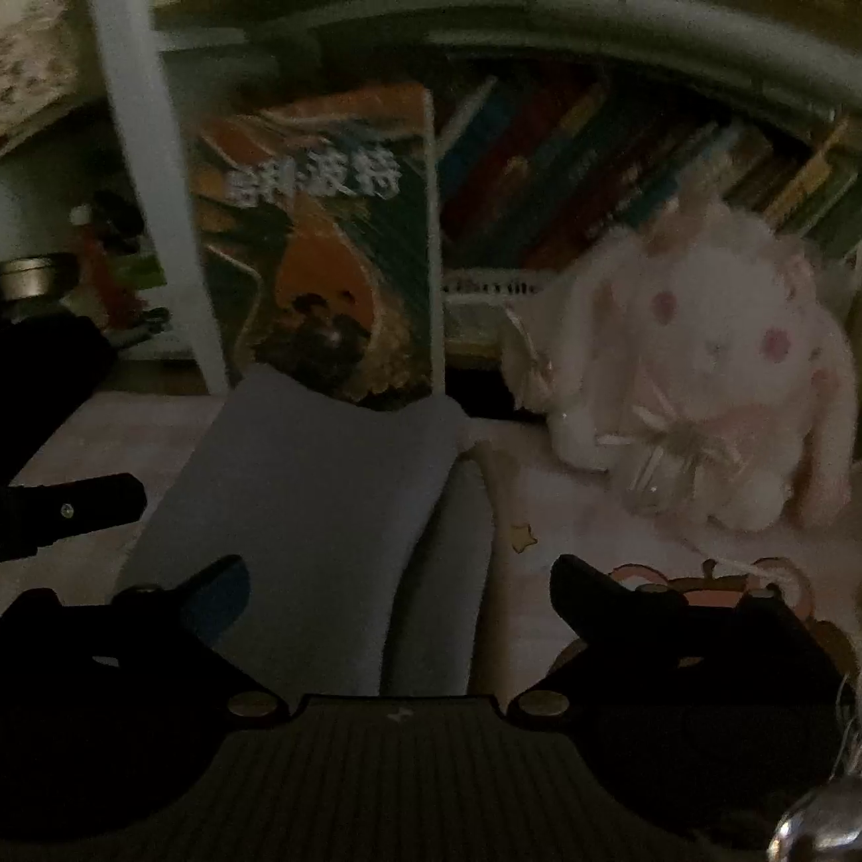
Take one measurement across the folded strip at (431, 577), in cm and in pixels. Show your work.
Real size ≈ 3.4 cm
Endpoints: (403, 573), (484, 587)
Apparent size = sqrt((484 - 403)^2 + (587 - 573)^2) = 82 px
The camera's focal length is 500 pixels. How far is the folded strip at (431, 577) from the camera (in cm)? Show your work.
Depth = focal length * real size / apparent size = 500 * 3.4 / 82 = 20.7 cm
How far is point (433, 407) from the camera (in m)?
0.273
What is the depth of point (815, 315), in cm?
17.8
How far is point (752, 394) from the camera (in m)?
0.202
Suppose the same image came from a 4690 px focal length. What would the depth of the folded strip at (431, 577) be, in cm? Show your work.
Depth = focal length * real size / apparent size = 4690 * 3.4 / 82 = 194.5 cm
